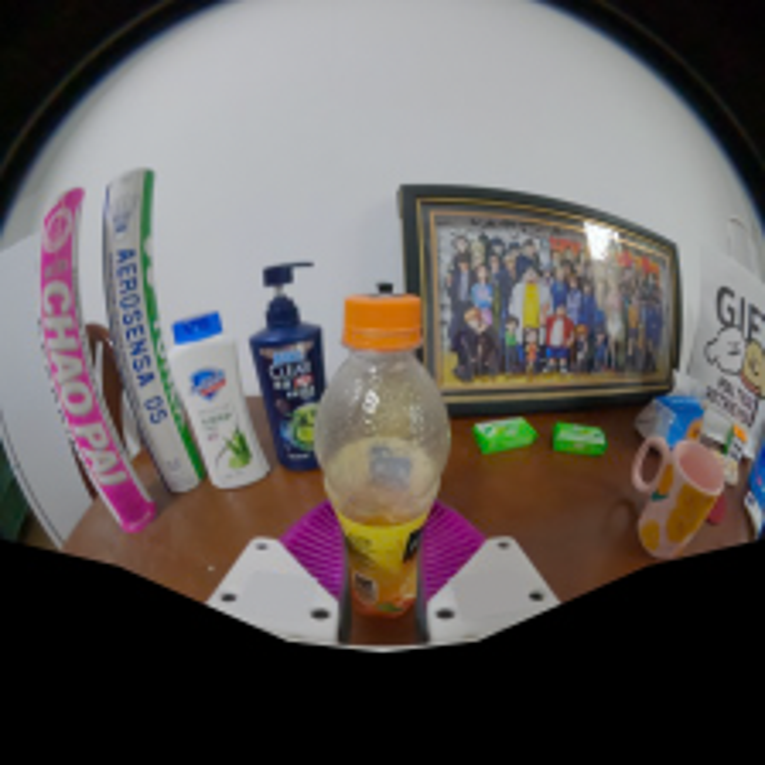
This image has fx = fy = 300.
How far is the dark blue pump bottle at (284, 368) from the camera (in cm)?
32.3
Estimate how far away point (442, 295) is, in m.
0.417
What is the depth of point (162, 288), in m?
0.499
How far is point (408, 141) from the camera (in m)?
0.388
